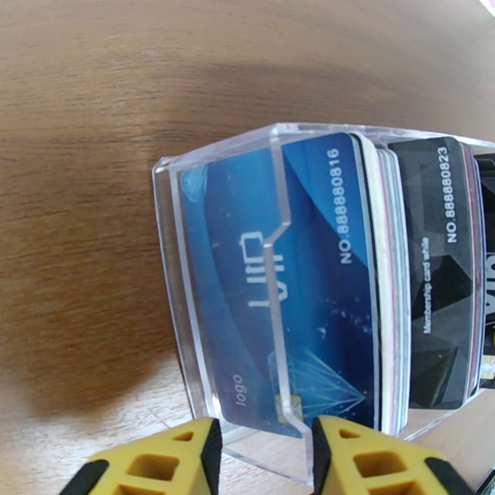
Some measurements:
Going left to right through the image, is the blue card seen at [229, 202] the first of the blue card seen at [229, 202] and the black VIP credit card seen at [443, 210] you would count?
(1) yes
(2) no
(1)
Splitting the image with a vertical line between the blue card seen at [229, 202] and the black VIP credit card seen at [443, 210], is the black VIP credit card seen at [443, 210] in the right or left part?
(1) right
(2) left
(1)
